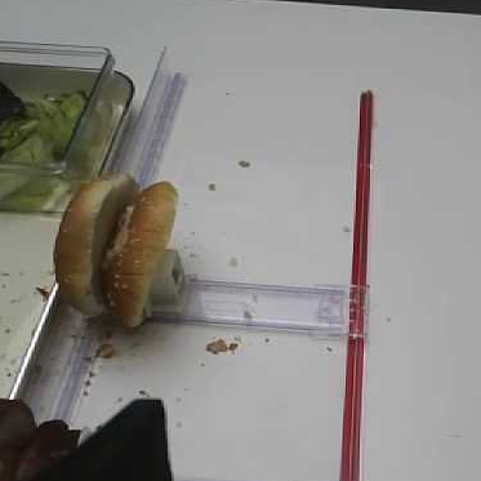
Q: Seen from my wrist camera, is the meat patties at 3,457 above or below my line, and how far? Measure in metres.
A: 0.106 down
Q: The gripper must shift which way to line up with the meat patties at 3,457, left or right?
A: left
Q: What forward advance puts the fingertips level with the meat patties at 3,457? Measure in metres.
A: 0.136
